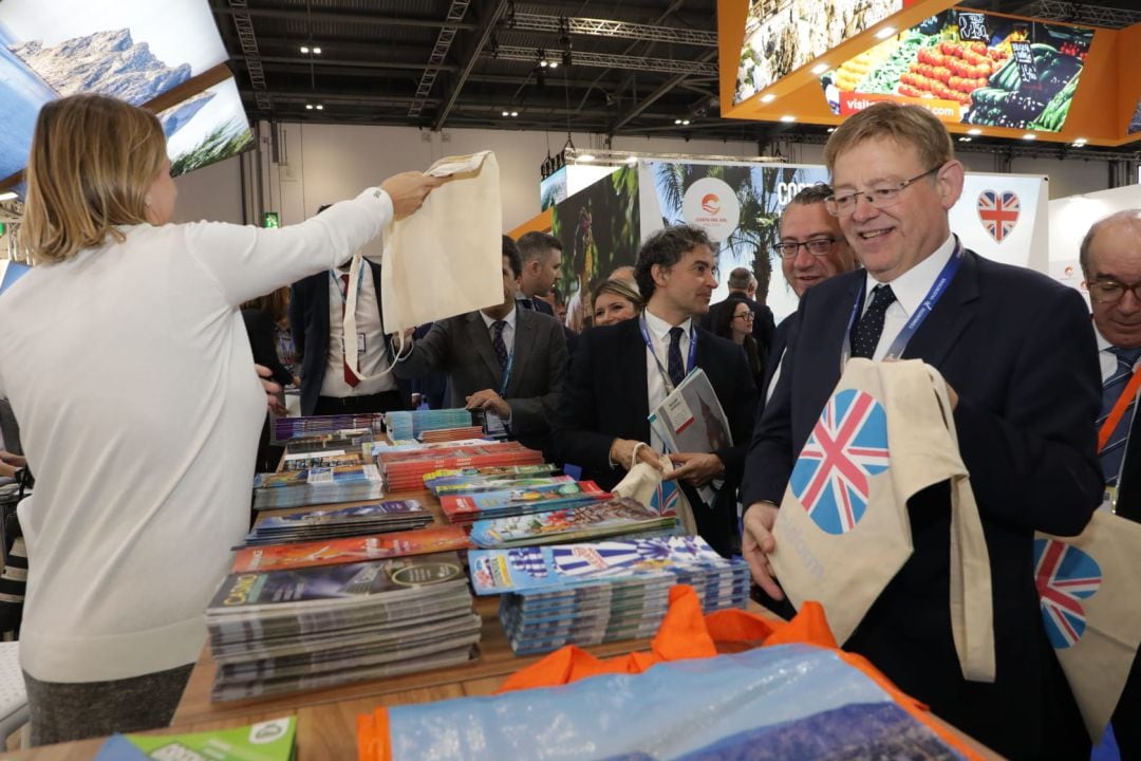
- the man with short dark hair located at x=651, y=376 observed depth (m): 2.70
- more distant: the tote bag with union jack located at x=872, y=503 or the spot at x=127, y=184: spot at x=127, y=184
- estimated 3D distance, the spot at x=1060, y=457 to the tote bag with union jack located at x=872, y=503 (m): 0.34
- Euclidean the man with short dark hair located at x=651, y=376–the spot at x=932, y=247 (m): 1.11
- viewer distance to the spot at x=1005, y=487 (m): 1.48
